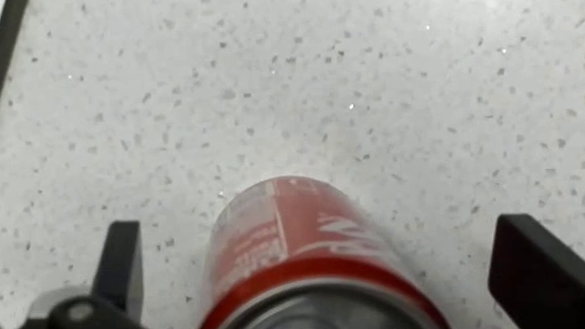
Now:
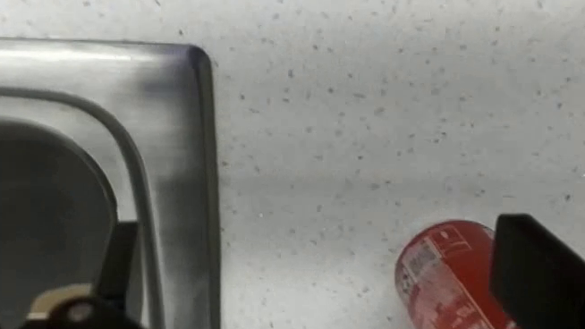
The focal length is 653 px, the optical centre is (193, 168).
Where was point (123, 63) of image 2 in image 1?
out of view
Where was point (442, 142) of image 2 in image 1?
[335, 65]
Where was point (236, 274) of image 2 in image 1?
[6, 151]
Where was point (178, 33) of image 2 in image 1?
out of view
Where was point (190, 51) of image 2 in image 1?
out of view
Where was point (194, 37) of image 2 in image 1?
out of view
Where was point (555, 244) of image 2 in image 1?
on the gripper
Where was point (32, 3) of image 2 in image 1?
out of view
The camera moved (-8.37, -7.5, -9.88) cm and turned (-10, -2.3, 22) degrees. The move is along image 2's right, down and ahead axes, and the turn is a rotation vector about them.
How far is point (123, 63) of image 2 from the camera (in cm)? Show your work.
Match in image 1: out of view, so can't triangulate
Depth by eye ≈ 28.9 cm
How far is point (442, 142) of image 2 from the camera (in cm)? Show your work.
Match in image 1: (335, 65)
Lens distortion: small
Without the rotation = (335, 65) rotated by (10, 2.3, -22) degrees = (296, -110)
Shift in y = -110 - 142 = -252 px
Pixels from centre = -110 - 168 = -278 px
Depth = (focal length × move down - pixels from centre × move ahead) / shift = (653 × (-7.5) - (-278) × (-9.88)) / (-252) = (-4897.5 - 2746.64) / (-252) = -7644.14 / (-252) = 30.3 cm
